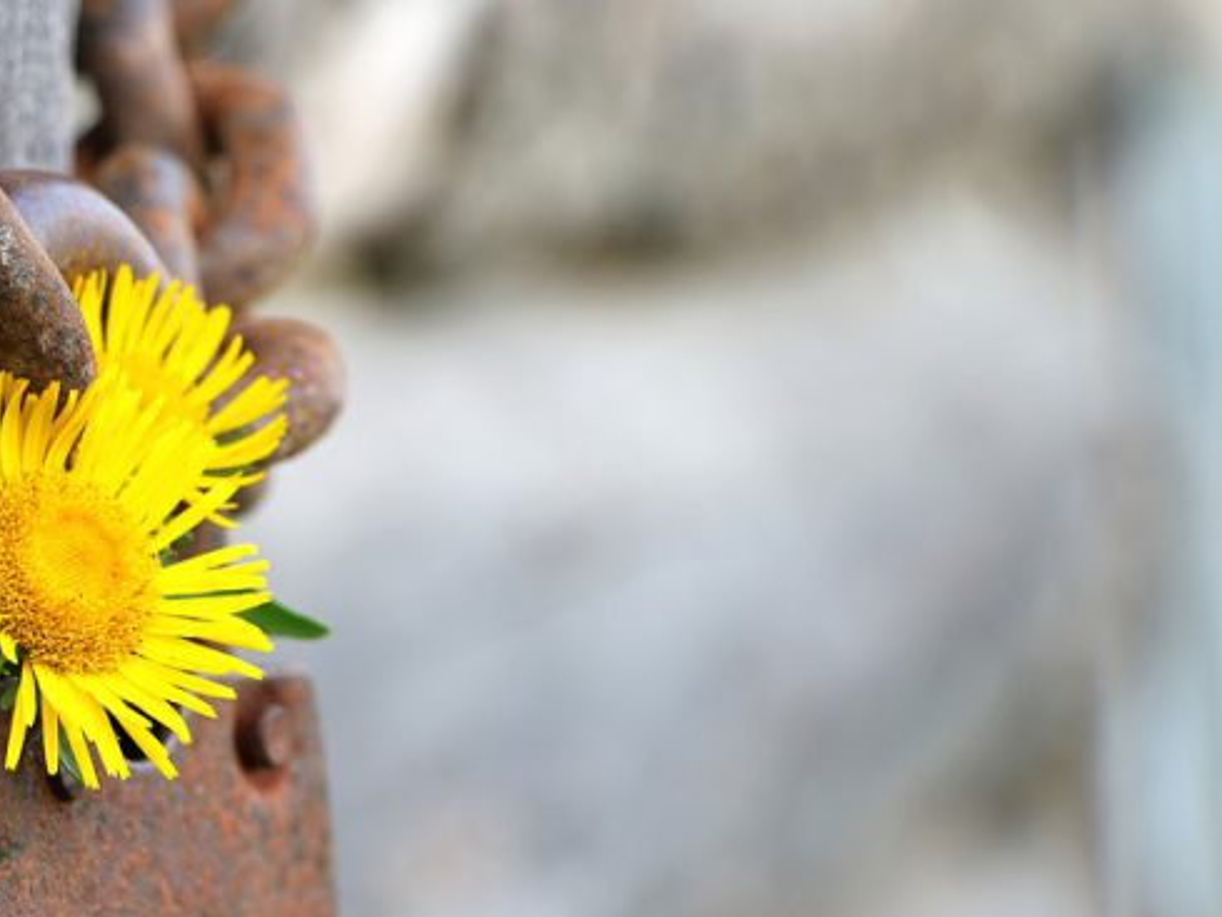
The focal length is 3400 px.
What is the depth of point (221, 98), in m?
0.349
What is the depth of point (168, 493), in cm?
28.0
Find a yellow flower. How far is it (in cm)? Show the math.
Pixel: (91, 568)
Endpoints: (6, 373), (176, 773)
Apparent span = √((176 - 6)² + (773 - 373)²) = 435 px
Actual span ≈ 3.5 cm
Depth = focal length · actual span / apparent span = 3400 · 3.5 / 435 = 27.4 cm
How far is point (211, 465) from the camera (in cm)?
28.9
